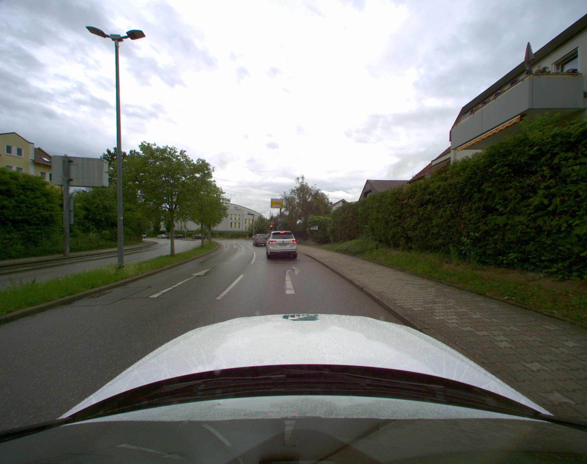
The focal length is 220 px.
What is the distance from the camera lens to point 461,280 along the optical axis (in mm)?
5303

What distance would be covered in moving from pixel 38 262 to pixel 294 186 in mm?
25720

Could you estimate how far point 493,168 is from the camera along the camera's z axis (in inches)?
195

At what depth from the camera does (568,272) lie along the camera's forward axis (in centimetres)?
387

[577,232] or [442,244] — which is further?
[442,244]

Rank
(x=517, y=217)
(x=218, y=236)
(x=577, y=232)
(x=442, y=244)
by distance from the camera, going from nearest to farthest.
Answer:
1. (x=577, y=232)
2. (x=517, y=217)
3. (x=442, y=244)
4. (x=218, y=236)

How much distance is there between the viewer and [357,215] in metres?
15.3

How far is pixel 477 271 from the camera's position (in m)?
5.45

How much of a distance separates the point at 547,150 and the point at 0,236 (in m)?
24.5

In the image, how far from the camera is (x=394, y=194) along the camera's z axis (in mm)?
9577

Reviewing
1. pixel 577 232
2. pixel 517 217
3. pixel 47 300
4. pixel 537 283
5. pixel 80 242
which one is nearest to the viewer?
pixel 577 232

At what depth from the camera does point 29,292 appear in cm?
489

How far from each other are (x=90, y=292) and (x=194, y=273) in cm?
317

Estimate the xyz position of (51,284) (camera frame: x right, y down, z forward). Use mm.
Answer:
(-6326, 1361, 5637)

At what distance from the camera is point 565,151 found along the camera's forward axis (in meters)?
3.87

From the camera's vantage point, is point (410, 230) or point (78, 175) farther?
point (78, 175)

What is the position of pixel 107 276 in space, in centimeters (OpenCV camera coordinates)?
(-603, 142, 697)

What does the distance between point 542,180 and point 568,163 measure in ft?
1.29

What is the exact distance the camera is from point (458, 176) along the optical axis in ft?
19.8

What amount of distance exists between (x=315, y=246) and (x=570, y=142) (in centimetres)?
1803

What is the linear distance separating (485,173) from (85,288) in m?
10.6

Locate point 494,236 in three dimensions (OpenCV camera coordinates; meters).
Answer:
(4.52, 0.12, 5.05)

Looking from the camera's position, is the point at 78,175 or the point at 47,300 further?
the point at 78,175
